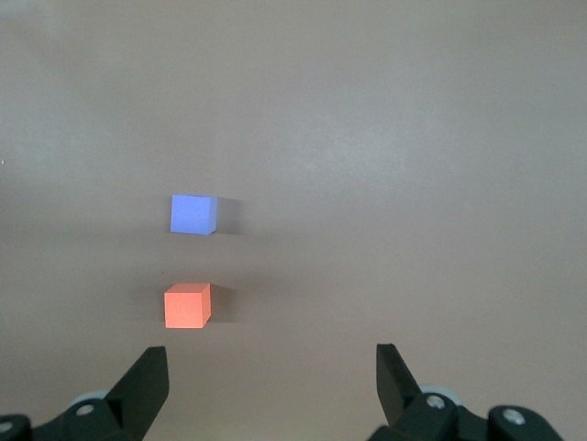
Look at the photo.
(1) To drop the purple block at (194, 213) out of the shot soonest, which way should the camera pan, right or left?
Solution: right
(2) Would a small pan to the left move the orange block at (187, 305) closer to the edge of the picture?
Solution: no
